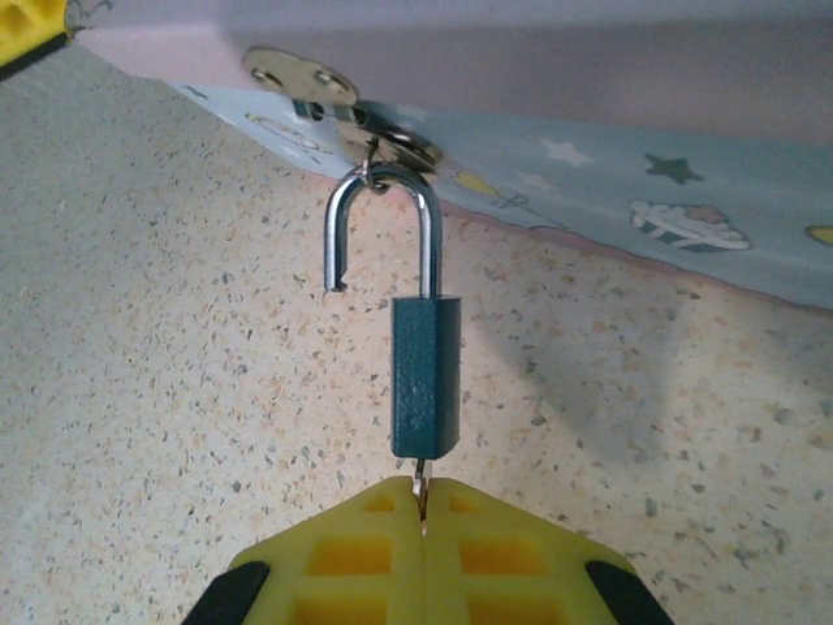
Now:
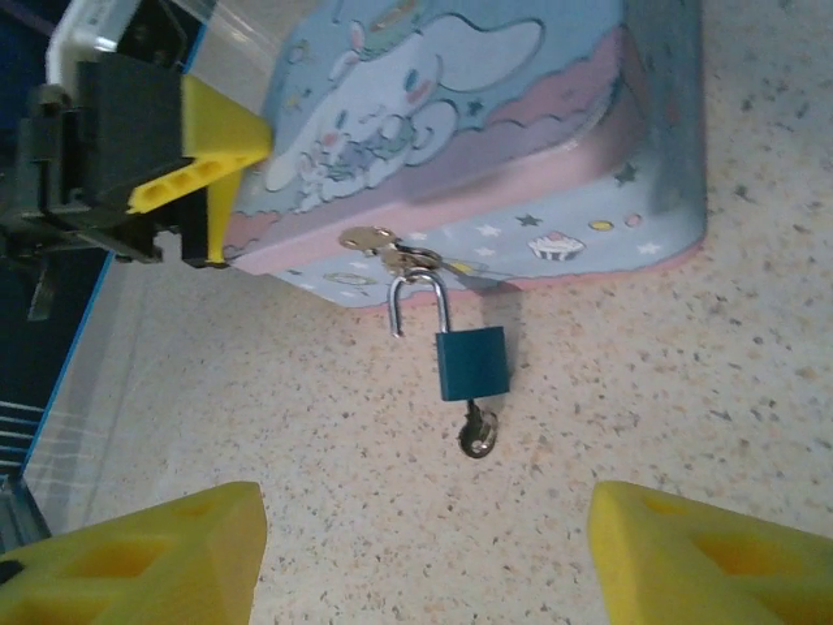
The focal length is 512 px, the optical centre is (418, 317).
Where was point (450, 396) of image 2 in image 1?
moved
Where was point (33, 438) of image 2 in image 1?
out of view
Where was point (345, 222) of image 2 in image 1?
moved
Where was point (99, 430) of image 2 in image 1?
out of view
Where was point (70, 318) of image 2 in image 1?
out of view
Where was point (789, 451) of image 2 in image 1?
out of view
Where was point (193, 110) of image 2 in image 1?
out of view
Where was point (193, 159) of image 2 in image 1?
out of view
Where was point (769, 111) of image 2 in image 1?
out of view
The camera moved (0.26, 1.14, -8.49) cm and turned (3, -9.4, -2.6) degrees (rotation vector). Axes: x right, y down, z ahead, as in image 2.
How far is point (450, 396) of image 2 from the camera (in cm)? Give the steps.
In image 1: it moved, so can't triangulate
Depth ≈ 17.5 cm
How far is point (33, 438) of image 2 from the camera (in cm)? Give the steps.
In image 1: out of view, so can't triangulate
Depth ≈ 68.6 cm
